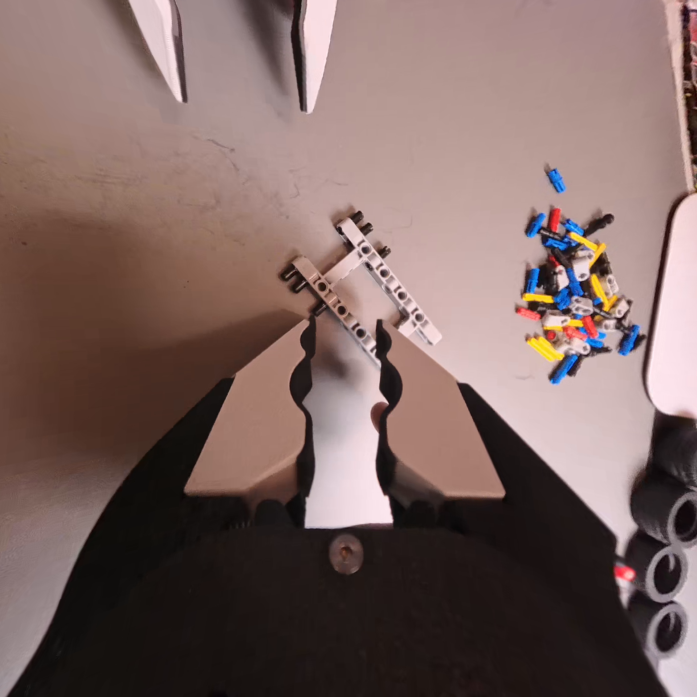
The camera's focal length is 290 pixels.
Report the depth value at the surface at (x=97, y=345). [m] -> 0.139 m
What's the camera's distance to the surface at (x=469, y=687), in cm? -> 3.7 cm
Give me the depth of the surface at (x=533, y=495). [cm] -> 6.2 cm
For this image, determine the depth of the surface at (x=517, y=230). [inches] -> 7.5 in
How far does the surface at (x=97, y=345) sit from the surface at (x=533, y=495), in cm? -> 17.9 cm
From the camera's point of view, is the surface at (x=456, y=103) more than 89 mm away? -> Yes
